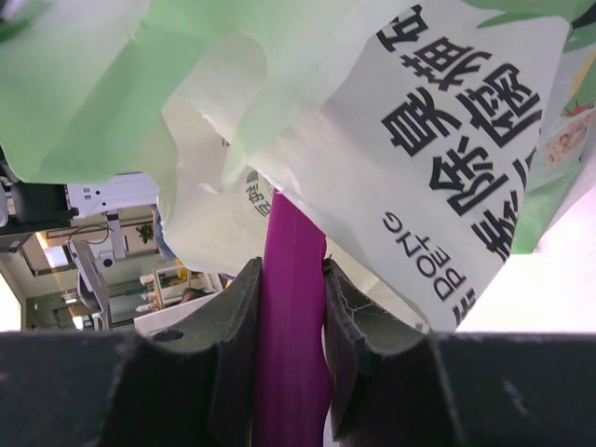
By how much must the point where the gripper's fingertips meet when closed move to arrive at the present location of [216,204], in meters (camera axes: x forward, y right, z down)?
(0.019, -0.036, -0.026)

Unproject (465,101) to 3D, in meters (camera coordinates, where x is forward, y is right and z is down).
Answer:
(0.133, 0.062, -0.046)

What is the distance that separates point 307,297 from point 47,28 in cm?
11.3

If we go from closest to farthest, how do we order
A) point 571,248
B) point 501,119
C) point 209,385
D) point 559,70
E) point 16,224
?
point 209,385
point 501,119
point 559,70
point 571,248
point 16,224

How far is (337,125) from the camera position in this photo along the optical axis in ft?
0.43

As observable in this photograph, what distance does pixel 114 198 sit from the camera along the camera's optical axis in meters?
0.52

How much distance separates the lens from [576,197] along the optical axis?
9.69 inches

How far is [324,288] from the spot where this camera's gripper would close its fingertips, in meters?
0.03

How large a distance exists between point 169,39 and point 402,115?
0.271 ft

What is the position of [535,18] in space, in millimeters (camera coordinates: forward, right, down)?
(138, 91, -79)

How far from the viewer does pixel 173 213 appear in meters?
0.17

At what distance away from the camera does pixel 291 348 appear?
0.10 metres

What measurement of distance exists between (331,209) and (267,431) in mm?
70

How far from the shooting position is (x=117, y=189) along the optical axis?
52.7 cm

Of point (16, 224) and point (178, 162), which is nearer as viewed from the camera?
point (178, 162)

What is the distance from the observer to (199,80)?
0.375 feet

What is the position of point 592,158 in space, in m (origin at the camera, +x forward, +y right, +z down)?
(0.235, 0.193, -0.043)

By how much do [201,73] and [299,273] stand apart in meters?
0.07

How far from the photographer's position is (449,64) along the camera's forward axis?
138mm

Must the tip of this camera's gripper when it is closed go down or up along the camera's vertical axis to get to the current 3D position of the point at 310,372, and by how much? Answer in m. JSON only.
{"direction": "down", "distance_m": 0.024}

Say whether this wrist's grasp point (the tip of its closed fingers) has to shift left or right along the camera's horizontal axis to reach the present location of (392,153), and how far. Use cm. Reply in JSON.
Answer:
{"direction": "right", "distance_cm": 3.6}

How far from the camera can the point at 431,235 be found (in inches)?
4.97

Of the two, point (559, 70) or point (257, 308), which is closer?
point (257, 308)

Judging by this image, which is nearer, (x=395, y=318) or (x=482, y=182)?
(x=395, y=318)

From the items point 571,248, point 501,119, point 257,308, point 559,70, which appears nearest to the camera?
point 257,308

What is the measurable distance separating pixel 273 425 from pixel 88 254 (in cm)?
92.5

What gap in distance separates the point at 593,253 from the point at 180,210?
0.27 m
